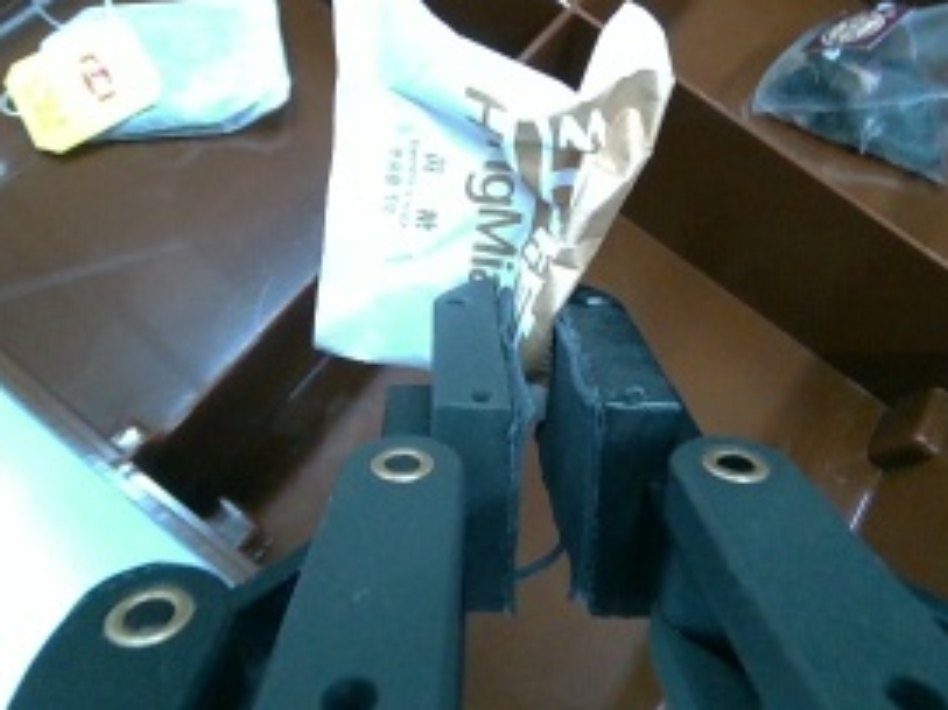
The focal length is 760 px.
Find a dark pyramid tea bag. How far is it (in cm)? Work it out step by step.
Pixel: (876, 68)
Opposite edges: (849, 150), (875, 5)
Size in the image = sqrt((875 - 849)**2 + (150 - 5)**2) = 147 px
Actual size ~ 3.9 cm
Distance = focal length * actual size / size in the image = 760 * 3.9 / 147 = 20.2 cm
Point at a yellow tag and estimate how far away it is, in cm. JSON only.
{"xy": [64, 99], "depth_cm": 18.0}
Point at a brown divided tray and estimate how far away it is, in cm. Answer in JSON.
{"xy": [834, 260], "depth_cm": 16.9}
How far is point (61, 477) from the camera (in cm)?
15.8
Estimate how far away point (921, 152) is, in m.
0.215
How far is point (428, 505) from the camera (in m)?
0.064
